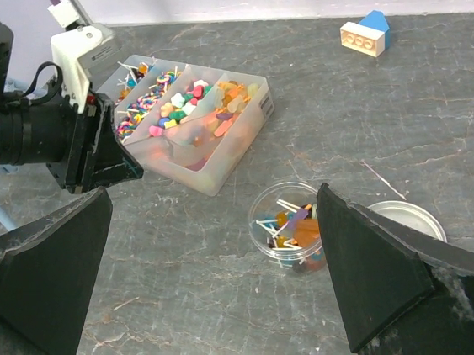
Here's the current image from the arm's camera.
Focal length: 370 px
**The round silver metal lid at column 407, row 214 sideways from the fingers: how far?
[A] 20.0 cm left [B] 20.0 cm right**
[B]

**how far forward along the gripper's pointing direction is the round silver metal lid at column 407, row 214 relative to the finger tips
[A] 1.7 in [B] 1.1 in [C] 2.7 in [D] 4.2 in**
[D]

